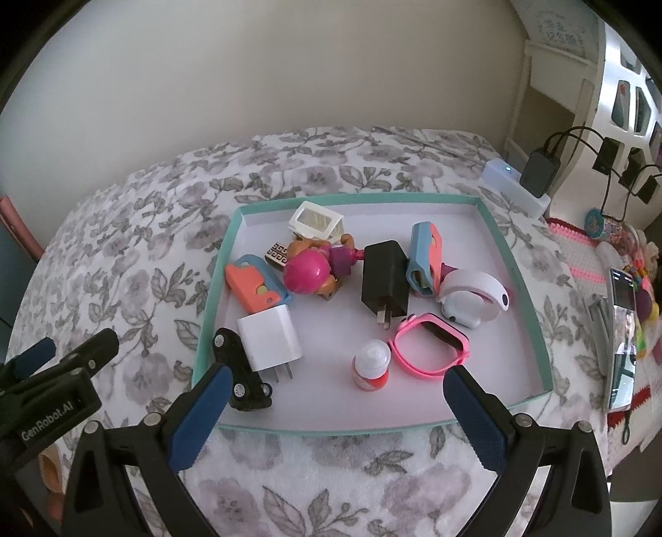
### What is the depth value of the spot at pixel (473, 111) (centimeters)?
40.1 centimetres

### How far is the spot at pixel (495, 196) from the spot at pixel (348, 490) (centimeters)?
40.1 centimetres

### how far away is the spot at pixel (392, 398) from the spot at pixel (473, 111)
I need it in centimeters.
59.5 centimetres

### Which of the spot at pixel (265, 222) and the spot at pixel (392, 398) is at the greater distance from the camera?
the spot at pixel (265, 222)

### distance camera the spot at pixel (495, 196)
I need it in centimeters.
30.5 centimetres

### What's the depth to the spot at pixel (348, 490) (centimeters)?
14.7 centimetres

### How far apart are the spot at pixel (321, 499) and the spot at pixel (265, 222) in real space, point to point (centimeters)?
29.0 centimetres

